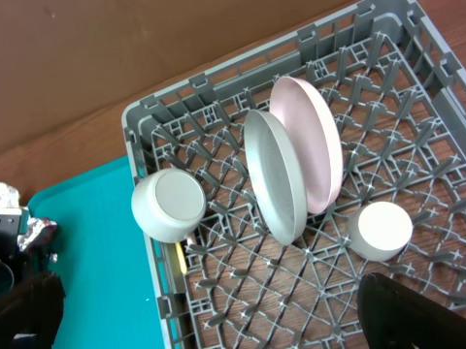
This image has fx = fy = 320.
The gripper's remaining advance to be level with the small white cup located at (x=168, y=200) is 33 cm.
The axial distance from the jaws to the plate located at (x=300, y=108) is 35 cm.
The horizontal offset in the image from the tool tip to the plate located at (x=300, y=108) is 12 cm to the right.
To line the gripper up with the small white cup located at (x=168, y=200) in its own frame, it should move 6 cm to the left and 16 cm down.
